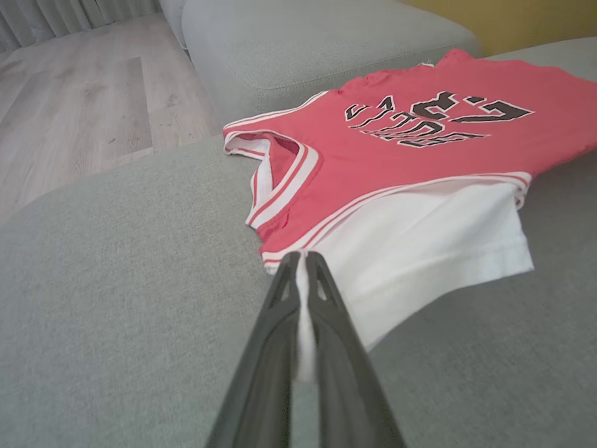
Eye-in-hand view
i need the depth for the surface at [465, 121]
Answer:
About 28.8 cm from the camera.
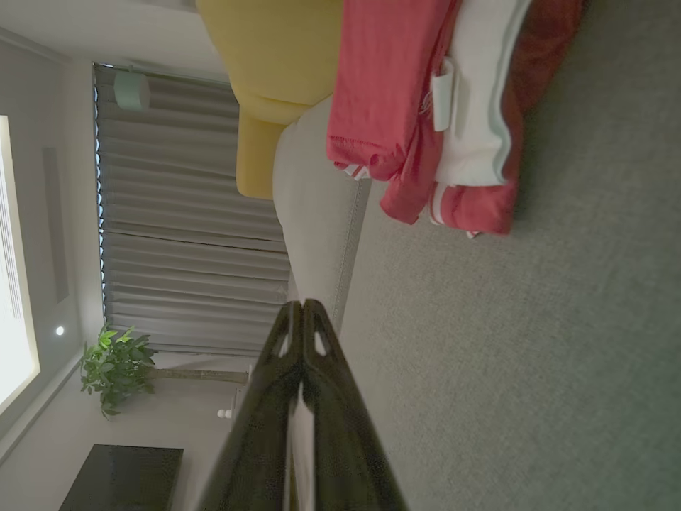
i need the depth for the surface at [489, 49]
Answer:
About 14.6 cm from the camera.
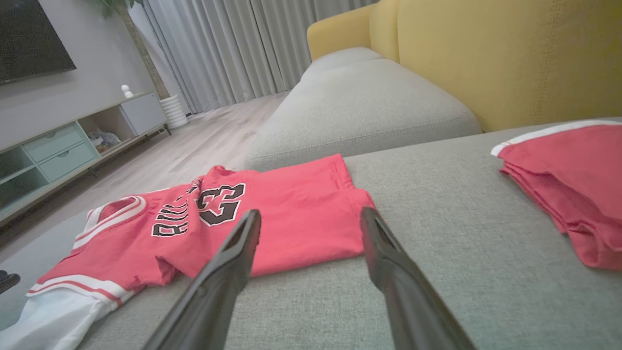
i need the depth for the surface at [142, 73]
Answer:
About 305.4 cm from the camera.
